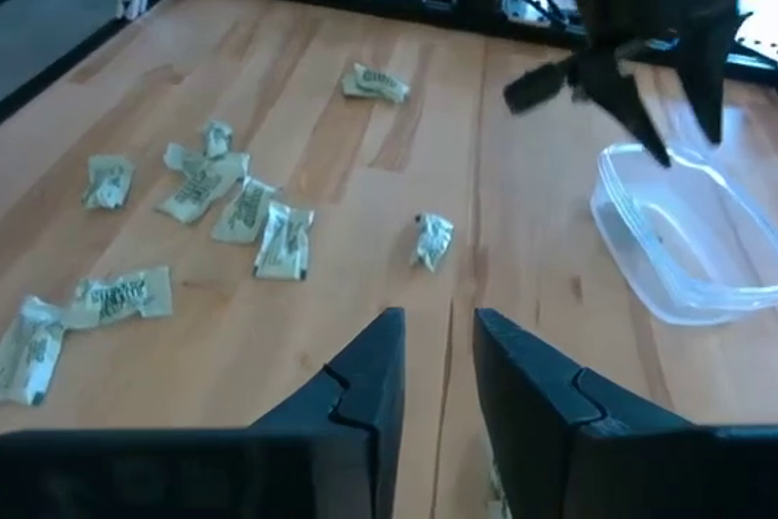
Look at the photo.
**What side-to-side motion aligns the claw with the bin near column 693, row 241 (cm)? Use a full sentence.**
The side offset from the fingertips to the bin near column 693, row 241 works out to 21.3 cm right.

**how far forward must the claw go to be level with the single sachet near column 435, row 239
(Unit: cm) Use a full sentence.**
Looking down the gripper's axis, the fingertips are behind the single sachet near column 435, row 239 by 21.1 cm.

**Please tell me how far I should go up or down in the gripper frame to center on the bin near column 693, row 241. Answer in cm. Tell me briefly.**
You'd move 6.4 cm down.

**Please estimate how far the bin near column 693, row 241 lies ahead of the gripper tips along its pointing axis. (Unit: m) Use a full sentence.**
The fingertips would draw level with the bin near column 693, row 241 after a forward move of 0.249 m.

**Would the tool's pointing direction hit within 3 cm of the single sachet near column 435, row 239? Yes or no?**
no

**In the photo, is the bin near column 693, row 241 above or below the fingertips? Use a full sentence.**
In the photo, the bin near column 693, row 241 is above the fingertips.

